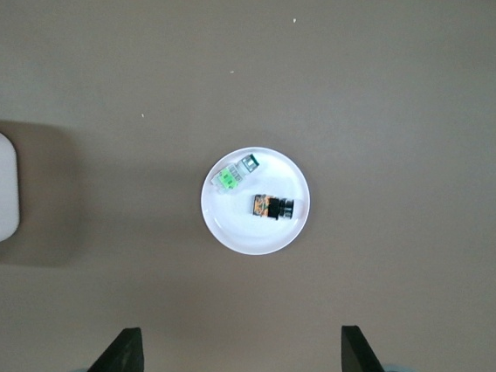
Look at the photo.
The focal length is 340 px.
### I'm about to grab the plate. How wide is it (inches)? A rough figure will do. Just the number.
7

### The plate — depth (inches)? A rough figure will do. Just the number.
24

